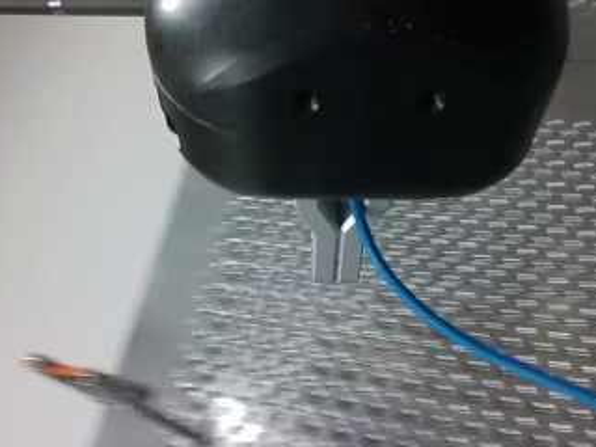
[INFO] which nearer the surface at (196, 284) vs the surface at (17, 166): surface at (196, 284)
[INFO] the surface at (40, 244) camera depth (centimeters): 50.7
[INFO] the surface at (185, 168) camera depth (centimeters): 50.2
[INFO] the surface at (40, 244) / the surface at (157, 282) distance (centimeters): 13.5
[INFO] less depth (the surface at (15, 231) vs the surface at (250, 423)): surface at (250, 423)
